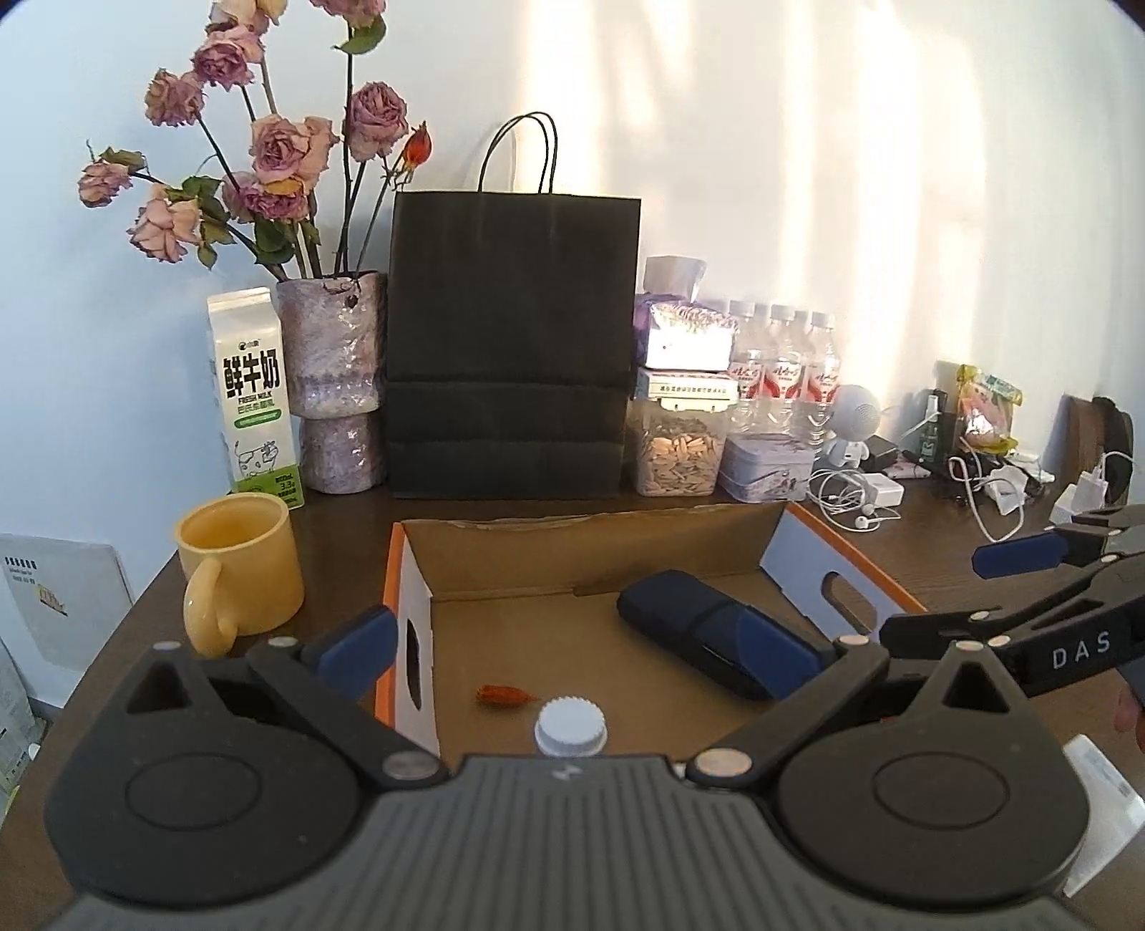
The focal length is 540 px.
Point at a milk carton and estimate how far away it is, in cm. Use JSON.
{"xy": [255, 398], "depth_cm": 46.1}
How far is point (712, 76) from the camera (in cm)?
53.0
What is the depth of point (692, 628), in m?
0.346
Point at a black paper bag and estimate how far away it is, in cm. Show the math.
Location: (512, 344)
Edge pixels: (386, 342), (634, 350)
Size in the image = sqrt((634 - 386)^2 + (350 - 342)^2) = 248 px
Real size ≈ 25.7 cm
Distance = focal length * real size / size in the image = 540 * 25.7 / 248 = 56.0 cm
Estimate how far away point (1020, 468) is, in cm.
71.6
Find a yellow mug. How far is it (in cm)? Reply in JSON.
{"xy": [240, 573], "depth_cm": 31.7}
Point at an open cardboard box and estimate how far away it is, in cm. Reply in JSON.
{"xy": [595, 566], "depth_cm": 42.2}
